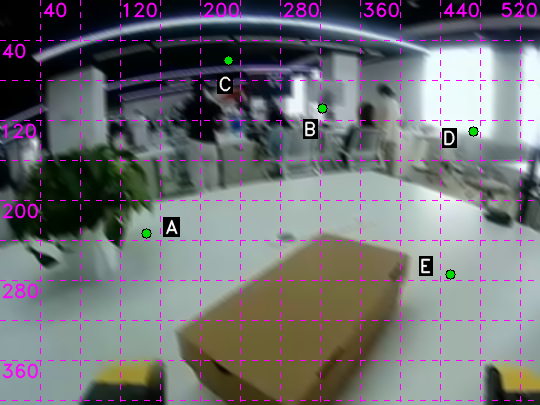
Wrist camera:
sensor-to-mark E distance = 0.46 metres
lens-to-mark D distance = 3.74 metres
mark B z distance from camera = 3.82 metres
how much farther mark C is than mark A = 5.27 metres
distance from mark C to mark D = 5.30 metres
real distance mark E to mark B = 3.68 metres
